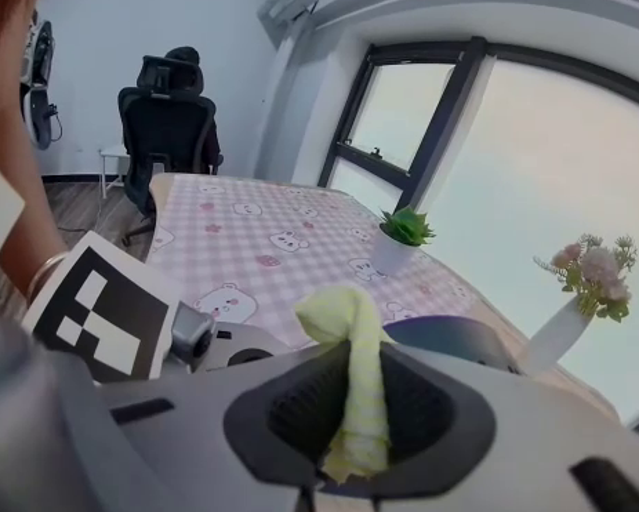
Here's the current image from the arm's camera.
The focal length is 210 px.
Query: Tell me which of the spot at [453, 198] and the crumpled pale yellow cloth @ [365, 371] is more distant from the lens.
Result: The spot at [453, 198]
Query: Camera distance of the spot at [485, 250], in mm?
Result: About 786 mm
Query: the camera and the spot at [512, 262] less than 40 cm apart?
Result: No
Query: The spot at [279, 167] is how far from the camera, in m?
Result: About 1.860 m
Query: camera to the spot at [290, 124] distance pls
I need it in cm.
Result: About 168.9 cm
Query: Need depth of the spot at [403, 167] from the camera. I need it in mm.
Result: About 1129 mm
